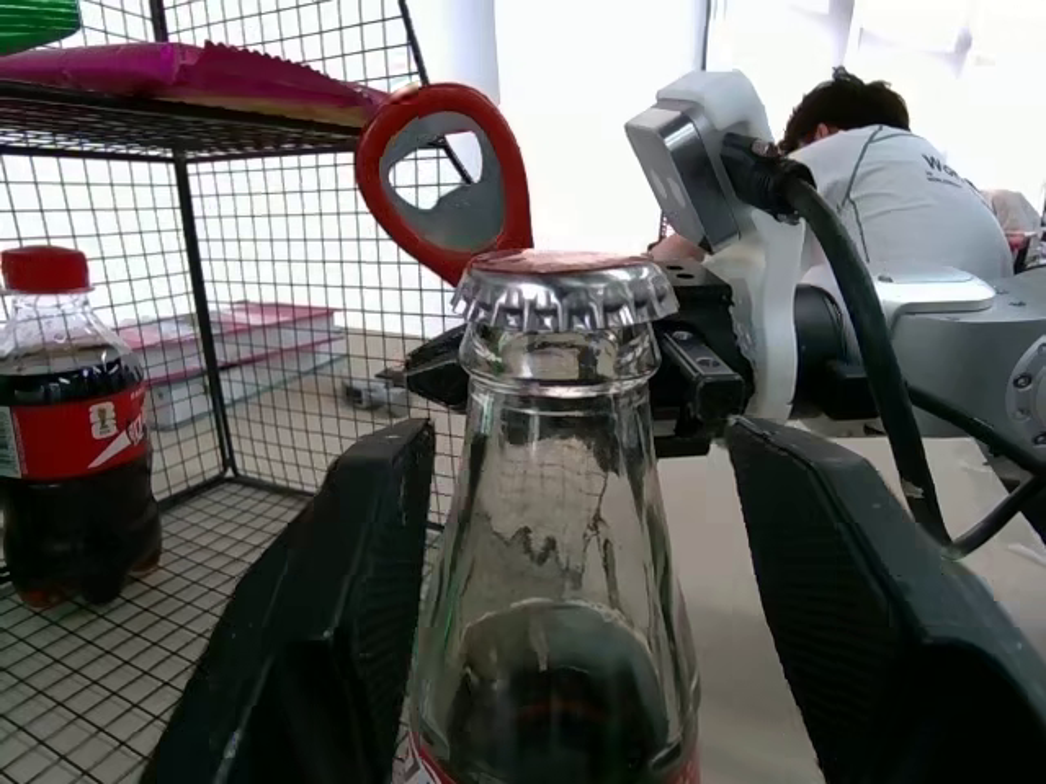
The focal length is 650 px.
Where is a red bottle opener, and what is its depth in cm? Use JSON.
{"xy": [478, 219], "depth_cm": 18.4}
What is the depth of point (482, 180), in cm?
18.2
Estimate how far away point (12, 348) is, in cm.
25.4
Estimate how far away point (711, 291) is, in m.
0.189
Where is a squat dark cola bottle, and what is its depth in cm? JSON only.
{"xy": [82, 515], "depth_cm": 27.3}
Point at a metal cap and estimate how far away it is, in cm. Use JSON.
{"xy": [510, 289], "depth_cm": 9.5}
